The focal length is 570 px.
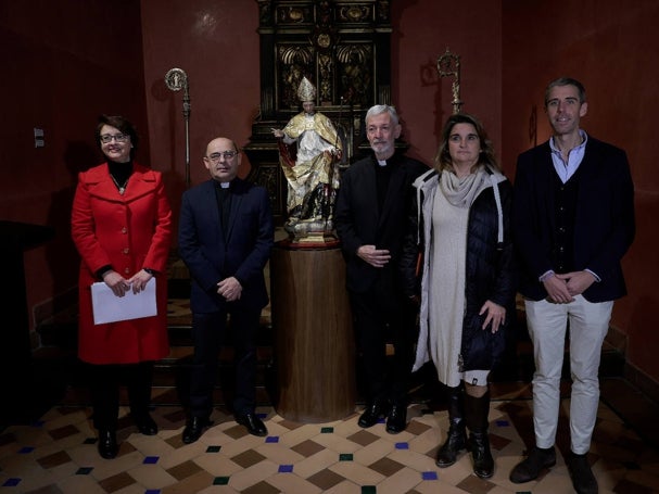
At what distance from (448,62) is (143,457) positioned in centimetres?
486

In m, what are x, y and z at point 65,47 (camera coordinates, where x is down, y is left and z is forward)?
(-1.62, 2.14, 4.62)

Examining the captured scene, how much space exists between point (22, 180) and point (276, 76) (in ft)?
10.00

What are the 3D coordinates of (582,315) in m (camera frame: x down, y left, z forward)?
(0.28, -1.04, 2.34)

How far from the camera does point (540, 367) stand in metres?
2.47

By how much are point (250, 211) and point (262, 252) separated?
0.23 meters

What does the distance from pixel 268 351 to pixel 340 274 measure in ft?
3.77

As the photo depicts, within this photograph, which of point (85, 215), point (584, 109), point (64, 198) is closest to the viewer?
point (584, 109)

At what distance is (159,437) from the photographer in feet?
10.2

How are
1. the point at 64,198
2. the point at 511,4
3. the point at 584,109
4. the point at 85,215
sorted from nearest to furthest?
the point at 584,109
the point at 85,215
the point at 64,198
the point at 511,4

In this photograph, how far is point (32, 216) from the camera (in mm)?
4069

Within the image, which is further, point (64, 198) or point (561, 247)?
point (64, 198)

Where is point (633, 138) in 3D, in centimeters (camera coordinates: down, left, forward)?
(-67, -188, 349)

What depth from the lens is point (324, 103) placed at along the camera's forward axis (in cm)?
623

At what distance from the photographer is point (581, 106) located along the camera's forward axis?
2323 mm

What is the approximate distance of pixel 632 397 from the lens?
11.0ft

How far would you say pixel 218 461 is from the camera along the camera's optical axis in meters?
2.84

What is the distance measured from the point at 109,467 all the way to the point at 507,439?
6.67ft

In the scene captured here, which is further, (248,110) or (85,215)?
(248,110)

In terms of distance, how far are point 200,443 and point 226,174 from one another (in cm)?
143

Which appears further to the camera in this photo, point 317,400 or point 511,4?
point 511,4

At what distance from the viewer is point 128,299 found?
2.83 meters

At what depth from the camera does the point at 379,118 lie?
9.24 ft
